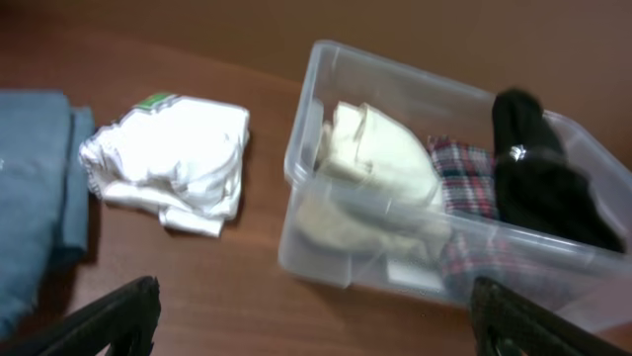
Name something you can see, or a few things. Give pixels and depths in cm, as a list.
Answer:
- container (301, 139): 23.9 cm

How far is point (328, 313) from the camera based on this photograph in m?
0.29

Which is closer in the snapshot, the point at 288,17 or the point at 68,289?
the point at 68,289

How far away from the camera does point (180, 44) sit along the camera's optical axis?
0.58 m

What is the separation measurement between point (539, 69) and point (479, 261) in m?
0.48

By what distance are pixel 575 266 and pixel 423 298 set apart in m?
0.13

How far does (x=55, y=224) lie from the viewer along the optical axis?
0.25 metres

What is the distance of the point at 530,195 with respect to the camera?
1.125ft

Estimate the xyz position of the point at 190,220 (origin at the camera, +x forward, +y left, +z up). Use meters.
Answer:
(0.309, 0.122, -0.040)

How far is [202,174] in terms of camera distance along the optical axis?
312 millimetres

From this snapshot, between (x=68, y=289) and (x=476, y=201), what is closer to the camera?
(x=68, y=289)

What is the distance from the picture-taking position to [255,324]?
0.27 m

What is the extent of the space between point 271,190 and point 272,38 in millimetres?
314

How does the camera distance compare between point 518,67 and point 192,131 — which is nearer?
point 192,131

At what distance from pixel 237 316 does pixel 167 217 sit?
0.377ft

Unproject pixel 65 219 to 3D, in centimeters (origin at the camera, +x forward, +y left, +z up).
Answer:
(25.9, 20.5, -3.3)

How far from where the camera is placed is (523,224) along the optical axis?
13.14 inches

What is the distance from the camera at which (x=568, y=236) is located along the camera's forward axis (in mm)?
322
